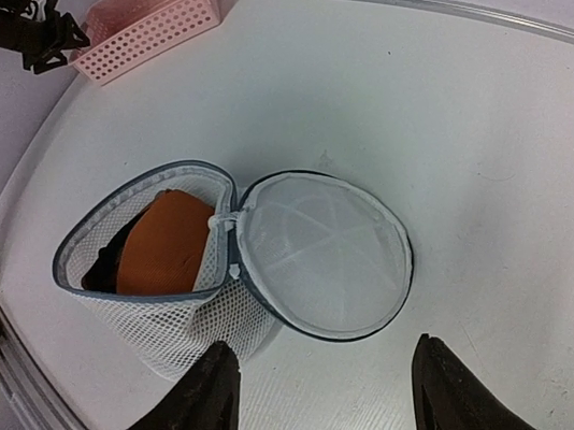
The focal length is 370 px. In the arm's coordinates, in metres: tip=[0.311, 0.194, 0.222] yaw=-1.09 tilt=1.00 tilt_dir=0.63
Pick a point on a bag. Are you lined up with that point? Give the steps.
Bag: pixel (171, 327)
Going straight down, the gripper lands at: (389, 362)
Offset right in the picture ≈ -0.139 m
Offset up in the picture ≈ 0.021 m
Picture right, in the arm's axes = (cos(yaw), sin(yaw)) = (cos(-1.09), sin(-1.09)) = (0.462, -0.887)
Picture up, in the arm's axes = (-sin(yaw), cos(yaw)) = (0.887, 0.462)
Move = offset right × picture right + offset up × picture up = -0.139 × (0.462, -0.887) + 0.021 × (0.887, 0.462) = (-0.046, 0.133) m
Target = tip + move = (0.311, 0.194) + (-0.046, 0.133) = (0.265, 0.327) m
Distance to move = √((-0.046)² + 0.133²) = 0.141 m
Lined up (within 0.02 m)? 0.141 ≥ 0.02, so no
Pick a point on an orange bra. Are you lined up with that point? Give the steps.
Orange bra: pixel (164, 248)
Going straight down, the gripper lands at: (389, 362)
Offset right in the picture ≈ -0.157 m
Offset up in the picture ≈ 0.082 m
Picture right, in the arm's axes = (cos(yaw), sin(yaw)) = (cos(-1.09), sin(-1.09)) = (0.462, -0.887)
Picture up, in the arm's axes = (-sin(yaw), cos(yaw)) = (0.887, 0.462)
Move = offset right × picture right + offset up × picture up = -0.157 × (0.462, -0.887) + 0.082 × (0.887, 0.462) = (0.000, 0.177) m
Target = tip + move = (0.311, 0.194) + (0.000, 0.177) = (0.311, 0.371) m
Distance to move = √(0.000² + 0.177²) = 0.177 m
Lined up (within 0.02 m)? 0.177 ≥ 0.02, so no
